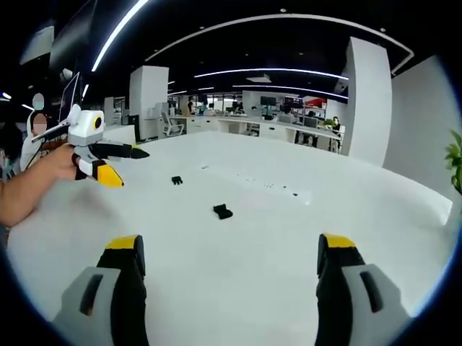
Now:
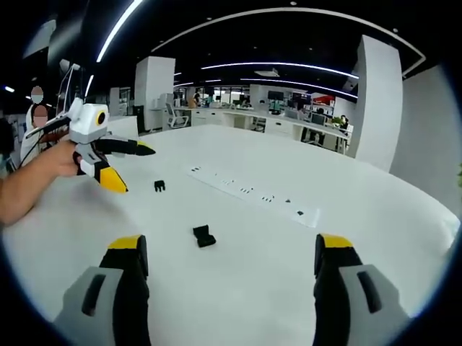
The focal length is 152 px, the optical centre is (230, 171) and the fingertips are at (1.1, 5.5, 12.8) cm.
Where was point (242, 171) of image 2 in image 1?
[245, 168]
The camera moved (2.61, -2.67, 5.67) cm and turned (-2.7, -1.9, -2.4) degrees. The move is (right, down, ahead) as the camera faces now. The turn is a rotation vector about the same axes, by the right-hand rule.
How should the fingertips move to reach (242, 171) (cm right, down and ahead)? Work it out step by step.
Match in image 1: (245, 168)
Lens distortion: small
Without the rotation = (245, 168) rotated by (2.7, 1.9, 2.4) degrees = (250, 162)
Shift in y = 162 − 171 = -9 px, too small to triangulate
Depth ≈ 33.8 cm
Right of the camera = (x − centre x) × depth / focal length = (242 − 230) × 33.8 / 152 = 2.7 cm
Down from the camera = (y − centre y) × depth / focal length = (171 − 171) × 33.8 / 152 = 0.0 cm
From the fingertips = (right, down, depth) − fingertips = (2.7, 0.0, 33.8) − (1.1, 5.5, 12.8) = (1.6, -5.5, 21.0) cm
Between the fingers? no
